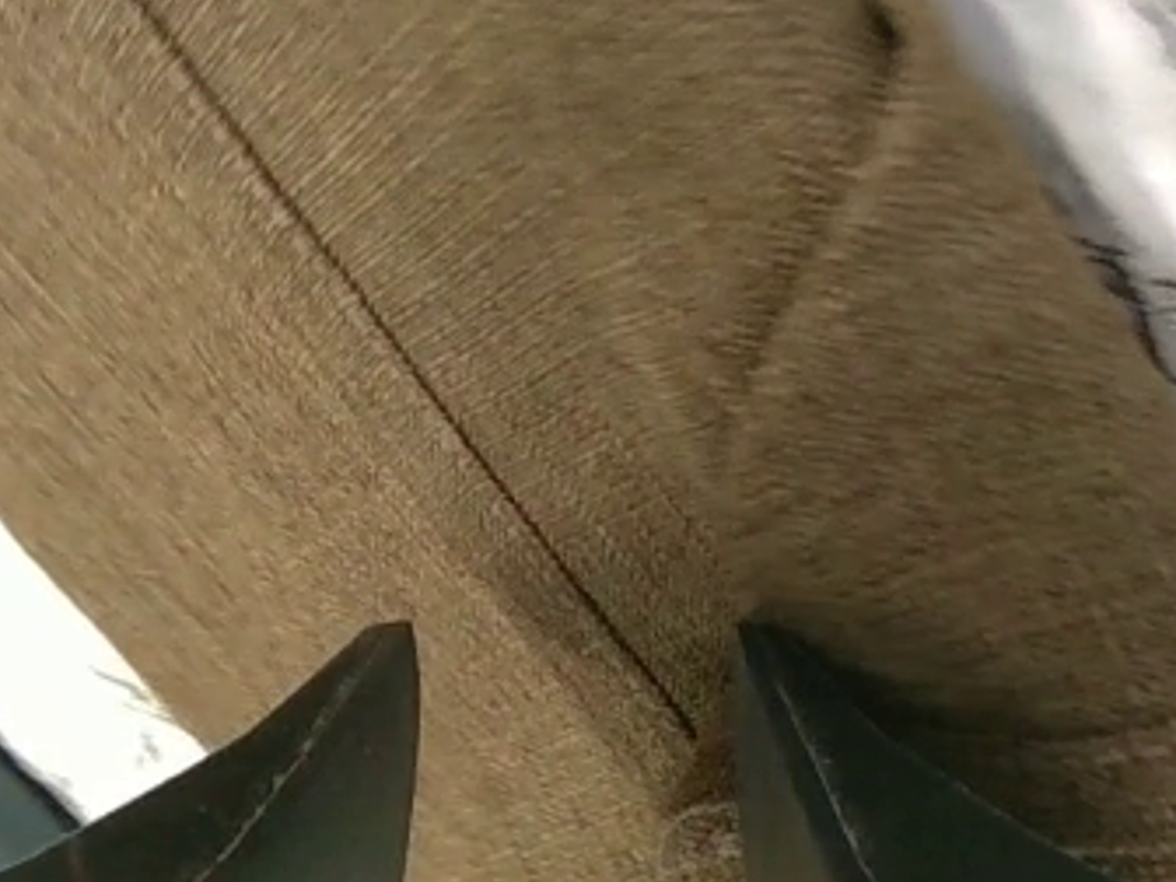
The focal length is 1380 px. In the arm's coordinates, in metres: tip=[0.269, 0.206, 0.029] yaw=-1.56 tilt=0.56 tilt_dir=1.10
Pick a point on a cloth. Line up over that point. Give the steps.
Cloth: pixel (320, 117)
Going straight down, the gripper lands at: (615, 606)
Gap right in the image ≈ -0.032 m
Gap up in the image ≈ 0.051 m
Image right, in the arm's axes = (cos(yaw), sin(yaw)) = (cos(-1.56), sin(-1.56)) = (0.011, -1.000)
Image up, in the arm's axes = (-sin(yaw), cos(yaw)) = (1.000, 0.011)
Move = gap right × image right + gap up × image up = -0.032 × (0.011, -1.000) + 0.051 × (1.000, 0.011) = (0.051, 0.033) m
Goal = tip + move = (0.269, 0.206) + (0.051, 0.033) = (0.320, 0.239) m
Length of the move = √(0.051² + 0.033²) = 0.061 m
Lined up to begin with (within 0.02 m)? 0.061 ≥ 0.02, so no
